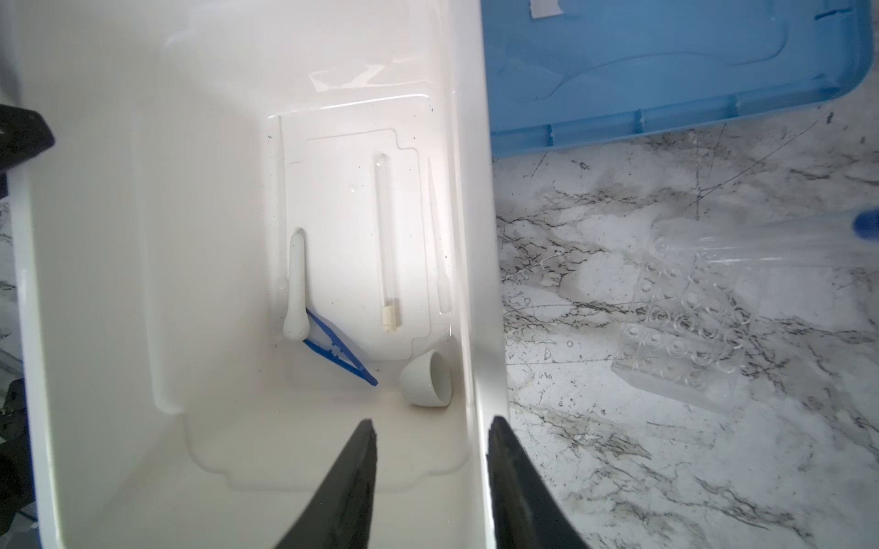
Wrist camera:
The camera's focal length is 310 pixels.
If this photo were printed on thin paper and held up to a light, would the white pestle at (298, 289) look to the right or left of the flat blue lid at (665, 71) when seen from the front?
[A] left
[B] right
A
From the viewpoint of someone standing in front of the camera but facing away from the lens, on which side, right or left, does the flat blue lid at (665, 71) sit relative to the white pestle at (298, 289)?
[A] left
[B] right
B
